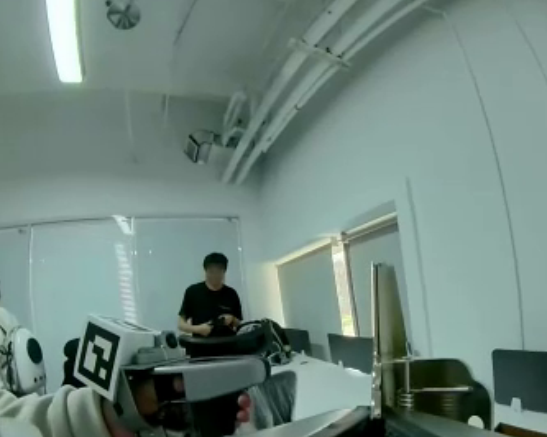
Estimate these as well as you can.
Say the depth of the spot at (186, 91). 3.07 m
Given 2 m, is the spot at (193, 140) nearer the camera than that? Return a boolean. False
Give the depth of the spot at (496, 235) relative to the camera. 0.72 m
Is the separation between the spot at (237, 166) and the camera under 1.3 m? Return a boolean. False
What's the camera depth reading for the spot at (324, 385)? 1.20 m
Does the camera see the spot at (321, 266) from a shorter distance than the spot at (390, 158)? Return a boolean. False
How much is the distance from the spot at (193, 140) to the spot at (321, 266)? 2.09 m
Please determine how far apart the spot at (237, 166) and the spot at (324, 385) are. 2.57 m
